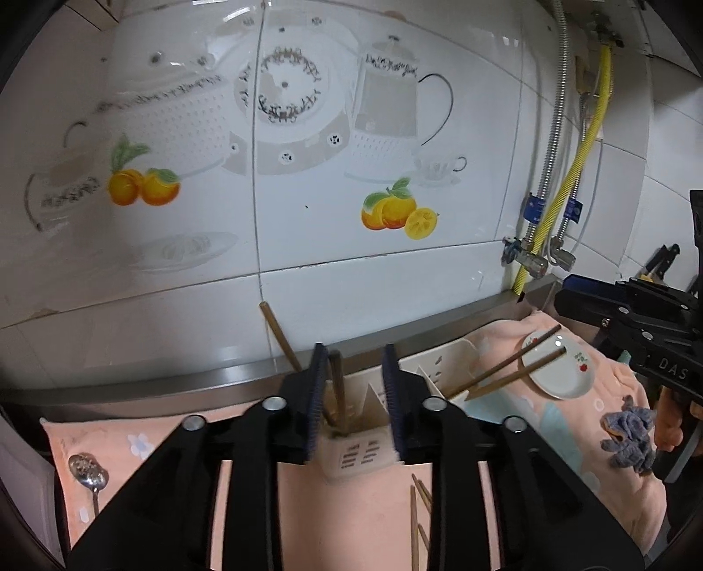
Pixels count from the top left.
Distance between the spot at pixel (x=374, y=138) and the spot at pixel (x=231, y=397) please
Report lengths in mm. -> about 297 millimeters
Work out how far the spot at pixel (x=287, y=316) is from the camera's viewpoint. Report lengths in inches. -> about 10.8 inches
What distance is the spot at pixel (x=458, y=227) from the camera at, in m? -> about 0.318 meters
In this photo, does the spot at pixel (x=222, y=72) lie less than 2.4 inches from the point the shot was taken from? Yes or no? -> no
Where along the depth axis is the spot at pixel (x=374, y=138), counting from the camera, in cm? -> about 21.5 centimeters
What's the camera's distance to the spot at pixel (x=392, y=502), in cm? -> about 24.2 centimeters
